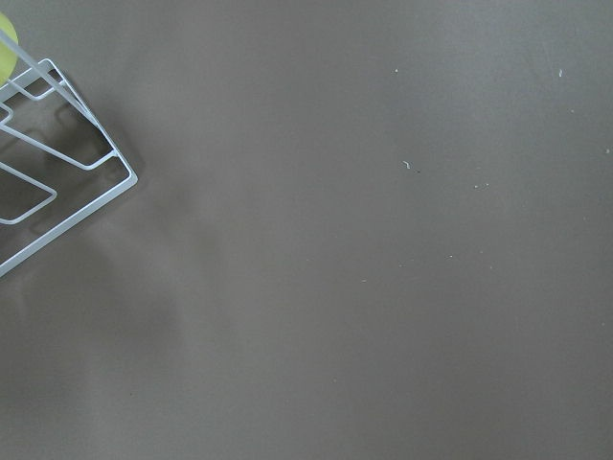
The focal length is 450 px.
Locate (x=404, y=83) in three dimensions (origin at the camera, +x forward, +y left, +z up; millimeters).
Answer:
(394, -86, 132)

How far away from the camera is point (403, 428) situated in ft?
1.131

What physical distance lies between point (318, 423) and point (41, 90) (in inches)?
14.30

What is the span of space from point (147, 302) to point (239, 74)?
0.211m

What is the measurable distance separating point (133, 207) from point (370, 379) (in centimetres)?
23.8

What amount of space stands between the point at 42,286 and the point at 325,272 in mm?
229

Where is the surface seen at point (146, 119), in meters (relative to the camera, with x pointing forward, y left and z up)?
(0.385, 0.139, 0.098)

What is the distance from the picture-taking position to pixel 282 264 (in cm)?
36.5

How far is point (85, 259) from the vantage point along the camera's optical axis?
14.31 inches

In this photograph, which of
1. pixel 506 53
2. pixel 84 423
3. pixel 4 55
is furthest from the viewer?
pixel 506 53

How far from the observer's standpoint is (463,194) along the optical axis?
37.8 centimetres

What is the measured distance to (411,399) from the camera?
1.144 ft

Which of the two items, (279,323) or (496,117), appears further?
(496,117)

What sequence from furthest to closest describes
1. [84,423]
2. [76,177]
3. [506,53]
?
[506,53], [76,177], [84,423]

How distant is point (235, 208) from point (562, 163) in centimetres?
28.4

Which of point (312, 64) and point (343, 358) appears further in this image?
point (312, 64)

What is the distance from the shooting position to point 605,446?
0.345 m

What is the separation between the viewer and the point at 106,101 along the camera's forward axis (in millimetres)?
387

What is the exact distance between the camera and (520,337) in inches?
14.10

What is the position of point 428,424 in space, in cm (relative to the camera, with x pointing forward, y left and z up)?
(34.6, -9.4, -14.9)

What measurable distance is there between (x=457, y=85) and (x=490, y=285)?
176 millimetres

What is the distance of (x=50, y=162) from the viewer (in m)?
0.376
